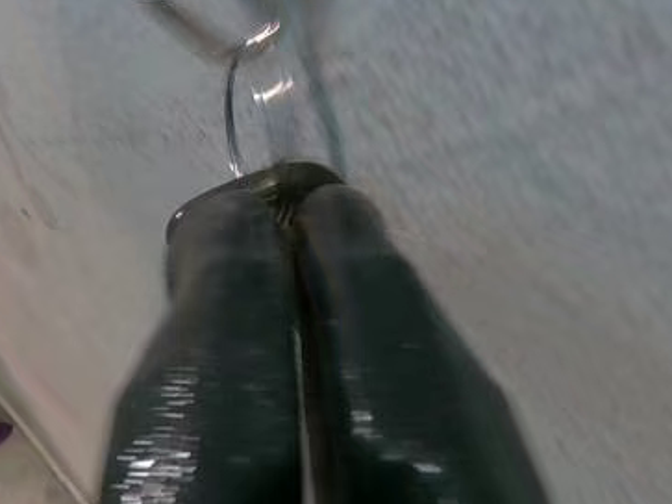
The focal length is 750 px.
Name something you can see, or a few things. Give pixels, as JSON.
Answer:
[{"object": "key ring", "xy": [265, 97]}]

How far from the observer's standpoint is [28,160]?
1.048 ft

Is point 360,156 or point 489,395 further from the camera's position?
point 360,156

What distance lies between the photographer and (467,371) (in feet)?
0.233

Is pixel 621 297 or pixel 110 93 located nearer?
pixel 621 297

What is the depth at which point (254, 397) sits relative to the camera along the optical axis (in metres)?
0.062

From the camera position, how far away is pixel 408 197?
0.128 metres

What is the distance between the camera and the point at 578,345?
0.121m

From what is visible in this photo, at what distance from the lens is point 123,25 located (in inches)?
6.84

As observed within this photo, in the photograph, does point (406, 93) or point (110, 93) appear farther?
point (110, 93)

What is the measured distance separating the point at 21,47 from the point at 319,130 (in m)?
0.153

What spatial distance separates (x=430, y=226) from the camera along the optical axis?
0.422 ft

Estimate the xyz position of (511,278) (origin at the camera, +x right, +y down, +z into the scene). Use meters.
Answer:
(0.027, 0.004, 0.122)

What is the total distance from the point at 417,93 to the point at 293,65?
2.8 cm

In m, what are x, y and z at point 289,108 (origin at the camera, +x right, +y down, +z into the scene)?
(-0.009, -0.027, 0.138)

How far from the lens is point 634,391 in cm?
11.8
